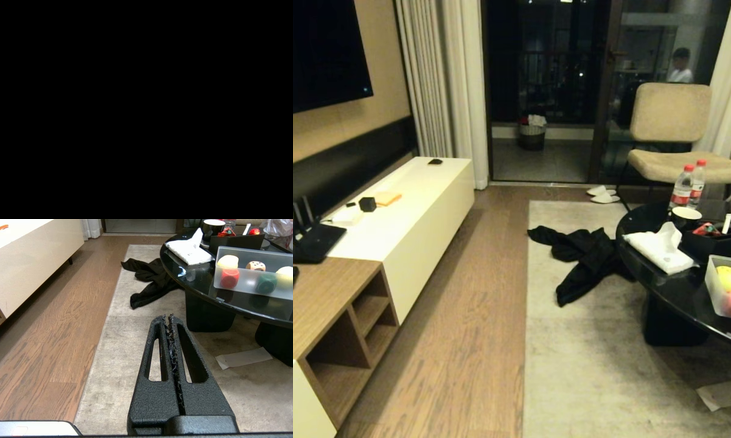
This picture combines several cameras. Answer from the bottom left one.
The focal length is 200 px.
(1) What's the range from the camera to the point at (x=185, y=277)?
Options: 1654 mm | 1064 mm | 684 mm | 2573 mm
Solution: 684 mm
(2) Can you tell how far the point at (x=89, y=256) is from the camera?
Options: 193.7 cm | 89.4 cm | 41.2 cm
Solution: 193.7 cm
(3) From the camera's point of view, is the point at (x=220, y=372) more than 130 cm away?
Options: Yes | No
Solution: No
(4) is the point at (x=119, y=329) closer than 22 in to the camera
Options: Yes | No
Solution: No
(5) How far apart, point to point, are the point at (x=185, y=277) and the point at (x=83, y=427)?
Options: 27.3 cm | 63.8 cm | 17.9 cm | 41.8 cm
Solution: 63.8 cm
